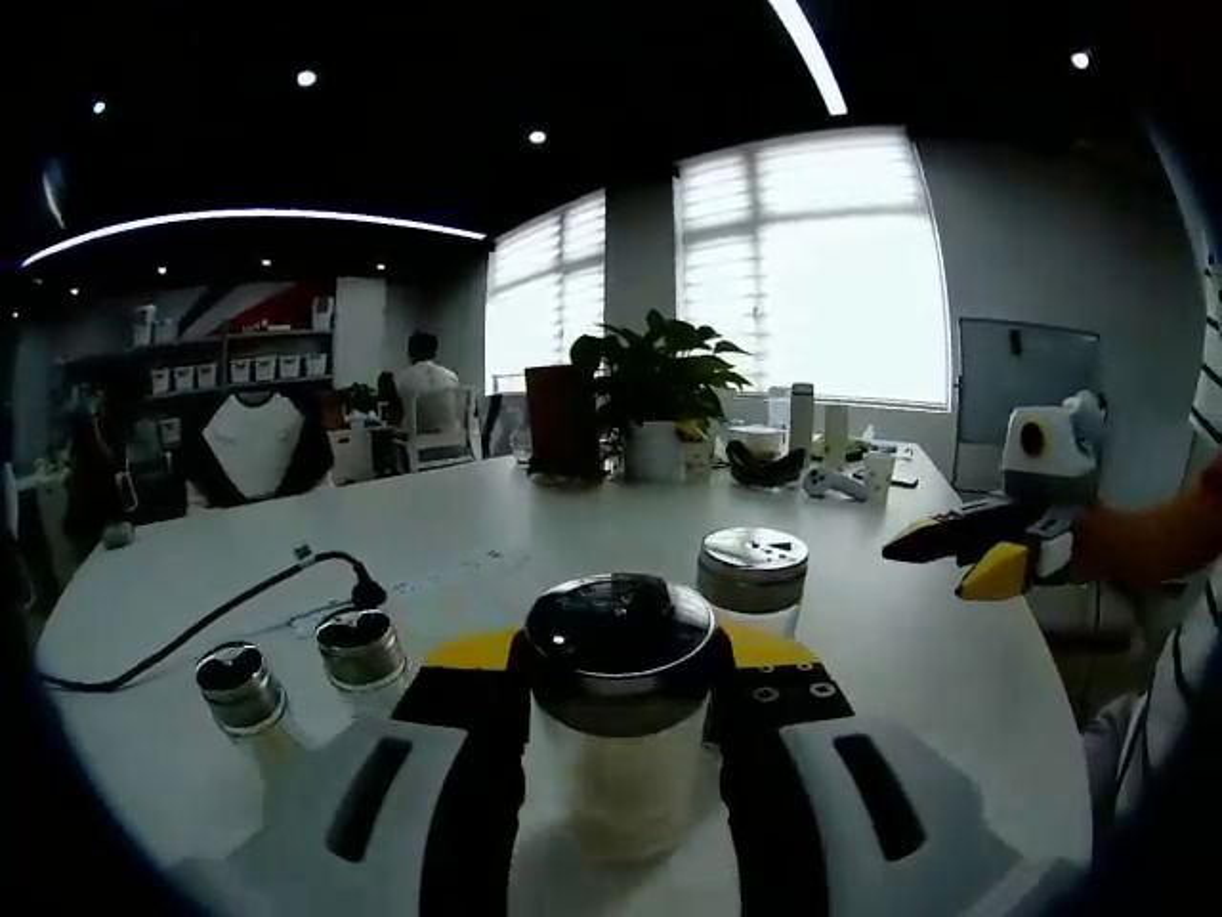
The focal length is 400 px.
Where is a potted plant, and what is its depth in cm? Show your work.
Location: (659, 377)
Endpoints: (599, 420), (730, 364)
Size in the image = sqrt((730 - 599)**2 + (420 - 364)**2) = 142 px
Real size ~ 30.5 cm
Distance = focal length * real size / size in the image = 400 * 30.5 / 142 = 85.9 cm
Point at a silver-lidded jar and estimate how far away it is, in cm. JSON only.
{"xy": [749, 568], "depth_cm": 16.1}
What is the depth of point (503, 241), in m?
3.830
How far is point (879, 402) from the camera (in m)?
1.905
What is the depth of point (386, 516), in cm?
58.5
